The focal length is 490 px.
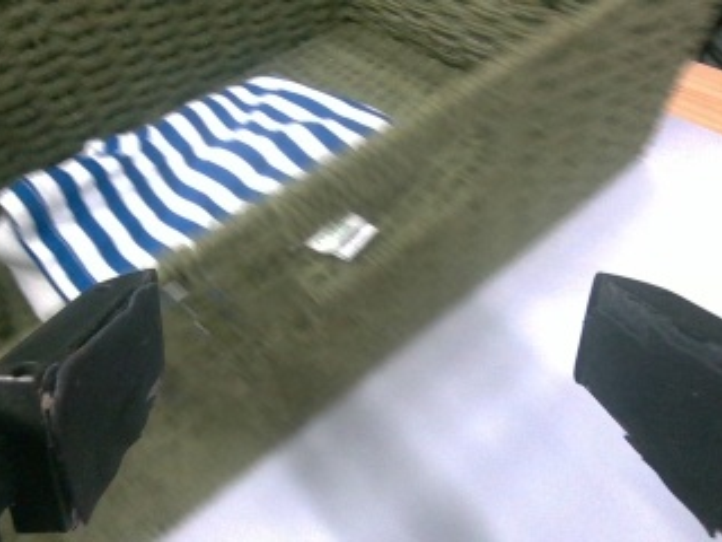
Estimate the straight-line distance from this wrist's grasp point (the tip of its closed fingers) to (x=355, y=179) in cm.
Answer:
4.1

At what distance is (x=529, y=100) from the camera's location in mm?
175

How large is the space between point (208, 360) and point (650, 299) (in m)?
0.112

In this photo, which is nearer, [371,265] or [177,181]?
[371,265]

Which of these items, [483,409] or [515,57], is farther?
[483,409]

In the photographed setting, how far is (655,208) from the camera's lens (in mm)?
273

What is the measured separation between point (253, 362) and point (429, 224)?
0.260 ft

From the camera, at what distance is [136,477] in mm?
154

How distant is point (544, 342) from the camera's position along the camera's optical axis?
229 millimetres

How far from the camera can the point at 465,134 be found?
0.529ft

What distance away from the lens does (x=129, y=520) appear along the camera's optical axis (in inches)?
6.52

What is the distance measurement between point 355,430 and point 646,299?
0.152 m

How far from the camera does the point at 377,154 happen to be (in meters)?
0.138

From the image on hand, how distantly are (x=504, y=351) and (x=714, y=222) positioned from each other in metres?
0.135

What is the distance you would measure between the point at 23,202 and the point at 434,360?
0.198 metres

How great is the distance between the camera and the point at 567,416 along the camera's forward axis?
8.21 inches

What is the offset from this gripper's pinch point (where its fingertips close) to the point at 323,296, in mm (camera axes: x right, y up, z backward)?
(-12, -2, -50)

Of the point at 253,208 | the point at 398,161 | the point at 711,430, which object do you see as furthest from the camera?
the point at 398,161

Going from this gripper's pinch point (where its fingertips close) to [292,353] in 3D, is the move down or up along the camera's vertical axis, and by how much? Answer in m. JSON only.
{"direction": "down", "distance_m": 0.023}

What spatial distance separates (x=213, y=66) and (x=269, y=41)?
0.051m

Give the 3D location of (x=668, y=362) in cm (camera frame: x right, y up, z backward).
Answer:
(4.4, -1.3, -7.5)

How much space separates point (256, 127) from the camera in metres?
0.277

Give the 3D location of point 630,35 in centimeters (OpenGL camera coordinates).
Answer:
(10.3, 9.0, -19.6)

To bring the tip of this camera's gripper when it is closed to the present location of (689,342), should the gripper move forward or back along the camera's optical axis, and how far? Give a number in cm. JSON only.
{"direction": "back", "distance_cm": 4.1}

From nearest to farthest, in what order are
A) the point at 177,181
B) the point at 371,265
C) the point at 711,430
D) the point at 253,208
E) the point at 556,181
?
the point at 711,430 < the point at 253,208 < the point at 371,265 < the point at 556,181 < the point at 177,181

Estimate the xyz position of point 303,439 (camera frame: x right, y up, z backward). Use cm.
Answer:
(-2.5, -7.2, -20.9)
